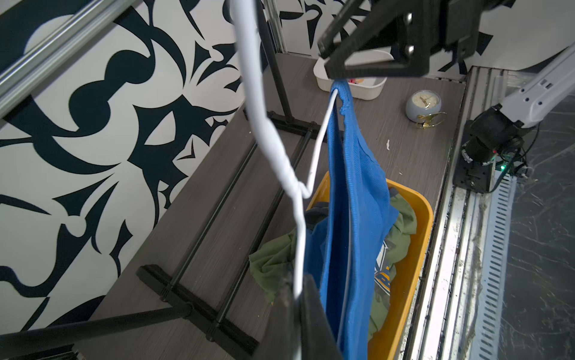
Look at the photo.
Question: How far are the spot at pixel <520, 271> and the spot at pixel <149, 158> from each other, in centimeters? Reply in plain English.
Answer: Going straight from the spot at pixel <520, 271> to the spot at pixel <149, 158> covers 90.9 cm.

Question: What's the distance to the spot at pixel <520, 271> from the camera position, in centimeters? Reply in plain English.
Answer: The distance from the camera to the spot at pixel <520, 271> is 40.4 cm.

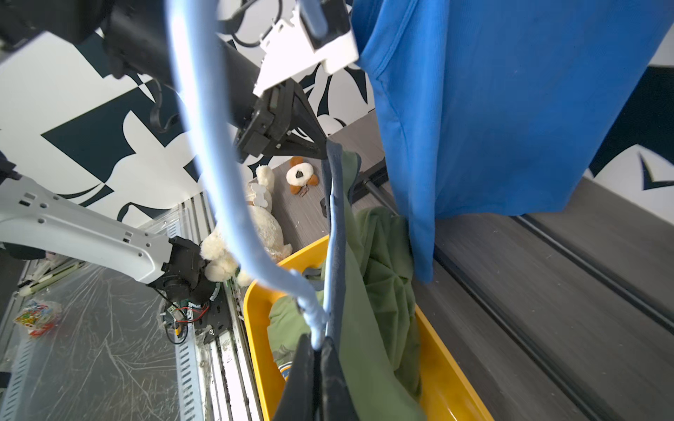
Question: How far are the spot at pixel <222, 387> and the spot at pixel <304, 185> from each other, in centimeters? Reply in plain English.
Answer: Going straight from the spot at pixel <222, 387> to the spot at pixel <304, 185> covers 54.1 cm.

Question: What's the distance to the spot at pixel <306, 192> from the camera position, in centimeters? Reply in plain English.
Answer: The distance from the camera to the spot at pixel <306, 192> is 60.4 cm.

